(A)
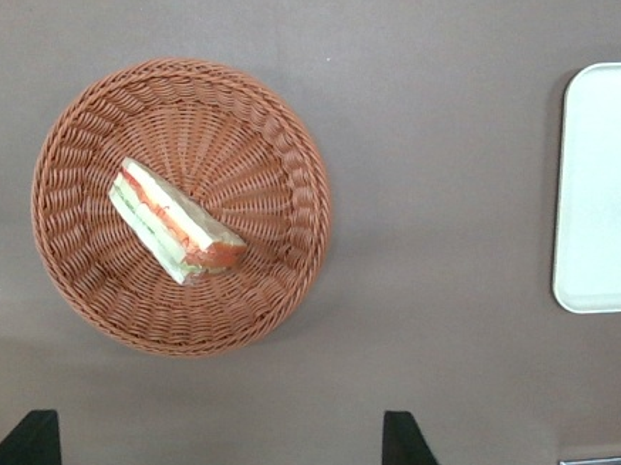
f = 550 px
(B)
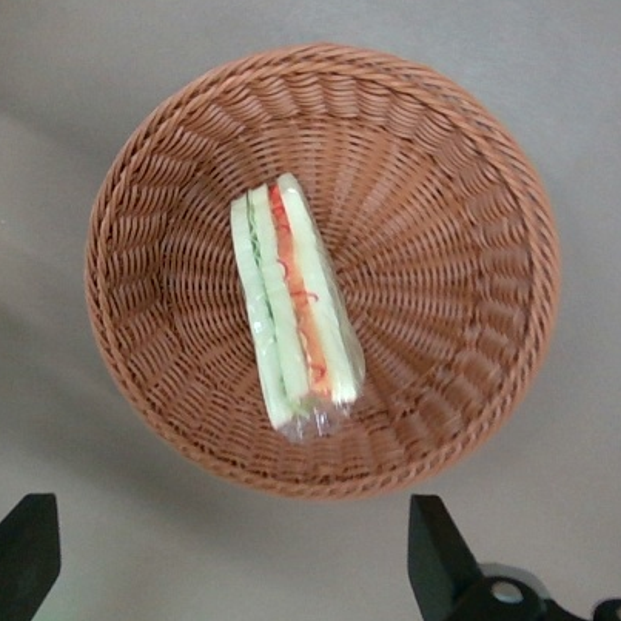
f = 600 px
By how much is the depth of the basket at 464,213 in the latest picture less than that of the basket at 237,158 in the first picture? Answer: 17.8 centimetres
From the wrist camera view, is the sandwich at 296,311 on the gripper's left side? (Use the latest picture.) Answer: no
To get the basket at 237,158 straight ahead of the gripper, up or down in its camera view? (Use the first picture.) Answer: up
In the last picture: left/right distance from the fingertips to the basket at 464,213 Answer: right 13.2 centimetres
